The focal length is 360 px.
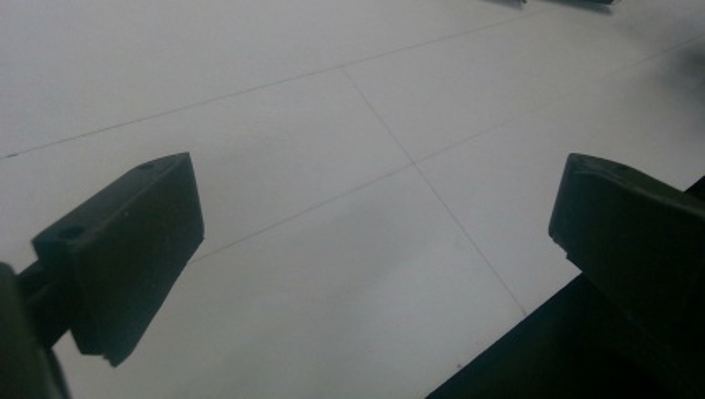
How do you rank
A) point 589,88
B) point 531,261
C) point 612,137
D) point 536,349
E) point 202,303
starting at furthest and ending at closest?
point 589,88 → point 612,137 → point 531,261 → point 536,349 → point 202,303

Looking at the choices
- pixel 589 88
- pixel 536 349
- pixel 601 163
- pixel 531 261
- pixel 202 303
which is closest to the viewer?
pixel 601 163

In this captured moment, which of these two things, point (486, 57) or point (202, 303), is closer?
point (202, 303)

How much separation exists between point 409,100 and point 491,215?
9.8cm

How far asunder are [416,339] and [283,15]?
0.246m

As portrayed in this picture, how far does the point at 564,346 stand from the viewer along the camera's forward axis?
7.40 inches

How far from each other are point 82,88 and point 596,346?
12.57 inches

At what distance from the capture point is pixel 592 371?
0.183 meters

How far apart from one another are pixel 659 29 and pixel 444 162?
34.3 centimetres

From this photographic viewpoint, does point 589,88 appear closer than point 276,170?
No

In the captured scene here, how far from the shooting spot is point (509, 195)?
0.232 meters

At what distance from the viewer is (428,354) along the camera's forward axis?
17.2 cm

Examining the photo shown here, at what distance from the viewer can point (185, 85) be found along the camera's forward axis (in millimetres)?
222

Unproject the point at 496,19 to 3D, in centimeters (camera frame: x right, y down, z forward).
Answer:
(13.4, -16.6, 33.0)

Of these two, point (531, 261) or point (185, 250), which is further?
point (531, 261)

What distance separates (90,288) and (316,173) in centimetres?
15.8

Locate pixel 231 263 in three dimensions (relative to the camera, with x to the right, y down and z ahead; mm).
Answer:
(-57, 31, 174)

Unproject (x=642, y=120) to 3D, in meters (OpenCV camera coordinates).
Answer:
(0.245, -0.066, 0.299)

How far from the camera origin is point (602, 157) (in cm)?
26.8

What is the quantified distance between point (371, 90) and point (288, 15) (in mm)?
92

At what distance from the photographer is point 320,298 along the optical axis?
17.4 centimetres

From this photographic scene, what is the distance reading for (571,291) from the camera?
0.206 metres

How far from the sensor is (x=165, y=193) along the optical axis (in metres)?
0.075
